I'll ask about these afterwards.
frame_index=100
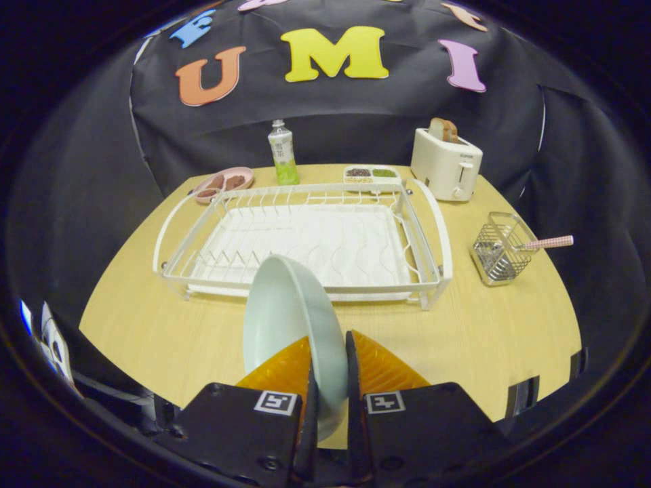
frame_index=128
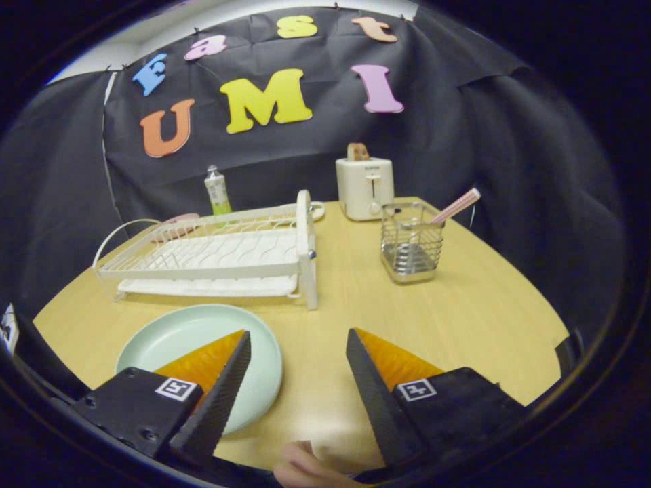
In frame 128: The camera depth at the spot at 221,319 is 9.1 in.
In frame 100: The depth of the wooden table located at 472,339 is 9.1 in.
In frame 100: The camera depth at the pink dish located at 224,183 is 25.0 in.
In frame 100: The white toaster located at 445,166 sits 16.3 in from the camera.
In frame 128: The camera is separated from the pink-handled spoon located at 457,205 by 8.6 in.
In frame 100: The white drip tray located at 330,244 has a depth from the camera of 15.4 in.
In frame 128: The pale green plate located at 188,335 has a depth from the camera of 7.9 in.
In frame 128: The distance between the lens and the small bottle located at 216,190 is 22.1 in.
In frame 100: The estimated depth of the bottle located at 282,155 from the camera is 20.2 in.
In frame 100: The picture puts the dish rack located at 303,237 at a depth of 16.1 in.
